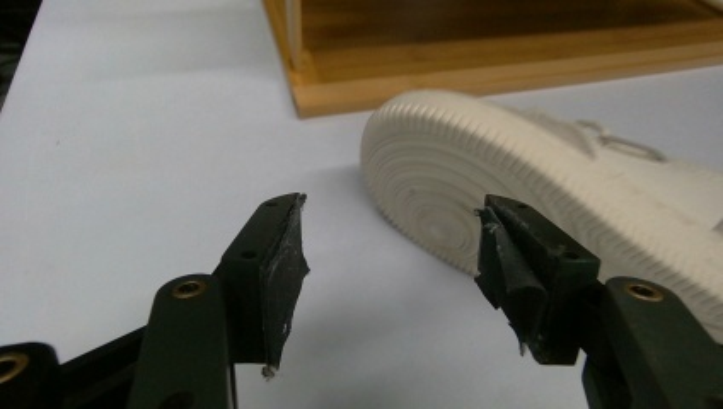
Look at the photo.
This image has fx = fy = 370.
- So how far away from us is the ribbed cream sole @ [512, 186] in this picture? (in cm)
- 12.3cm.
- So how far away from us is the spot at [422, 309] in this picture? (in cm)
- 15.8cm.
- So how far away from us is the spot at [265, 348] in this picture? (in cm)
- 7.3cm.
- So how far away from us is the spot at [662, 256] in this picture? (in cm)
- 10.7cm.
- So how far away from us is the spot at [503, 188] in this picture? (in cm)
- 12.6cm.
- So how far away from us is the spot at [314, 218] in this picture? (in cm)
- 18.2cm.
